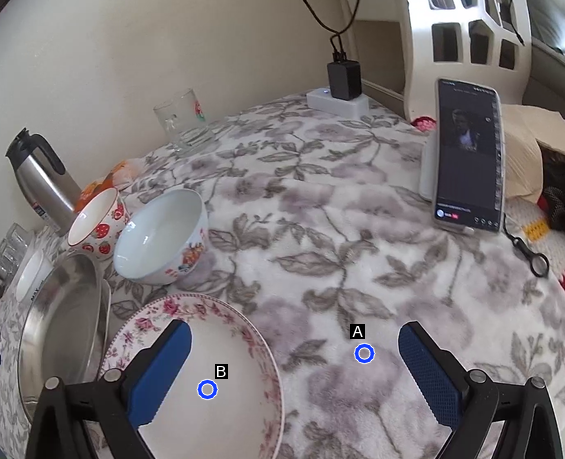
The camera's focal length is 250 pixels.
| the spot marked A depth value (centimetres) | 15.8 |
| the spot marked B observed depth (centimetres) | 16.2 |
